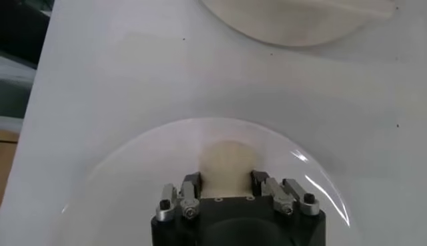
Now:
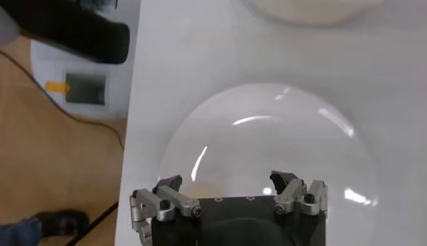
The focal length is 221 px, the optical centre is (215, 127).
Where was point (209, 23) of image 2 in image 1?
[153, 27]
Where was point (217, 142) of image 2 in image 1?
[151, 194]
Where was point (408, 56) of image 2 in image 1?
[397, 89]
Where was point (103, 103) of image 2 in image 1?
hidden
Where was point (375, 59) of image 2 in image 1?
[361, 90]
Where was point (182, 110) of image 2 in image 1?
[103, 145]
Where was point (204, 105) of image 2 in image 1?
[132, 141]
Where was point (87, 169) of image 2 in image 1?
hidden
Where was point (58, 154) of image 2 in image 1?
out of view
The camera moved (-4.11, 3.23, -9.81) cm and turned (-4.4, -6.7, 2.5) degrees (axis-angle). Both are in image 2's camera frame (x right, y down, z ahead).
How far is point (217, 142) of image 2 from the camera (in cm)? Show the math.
In image 1: (151, 194)
Lens distortion: small
Without the rotation = (151, 194) rotated by (4.4, 6.7, -2.5) degrees = (182, 176)
Parallax in x = 182 - 217 = -35 px
Pixels from centre = 182 - 215 = -33 px
Depth = (focal length * move right - pixels from centre * move ahead) / parallax = (221 * (-4.11) - (-33) * (-9.81)) / (-35) = (-908.31 - 323.73) / (-35) = -1232.04 / (-35) = 35.2 cm
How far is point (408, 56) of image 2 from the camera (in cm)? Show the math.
In image 1: (397, 89)
Lens distortion: small
Without the rotation = (397, 89) rotated by (4.4, 6.7, -2.5) degrees = (447, 56)
Parallax in x = 447 - 408 = 39 px
Pixels from centre = 447 - 215 = 232 px
Depth = (focal length * move right - pixels from centre * move ahead) / parallax = (221 * (-4.11) - 232 * (-9.81)) / 39 = (-908.31 - (-2275.92)) / 39 = 1367.61 / 39 = 35.1 cm
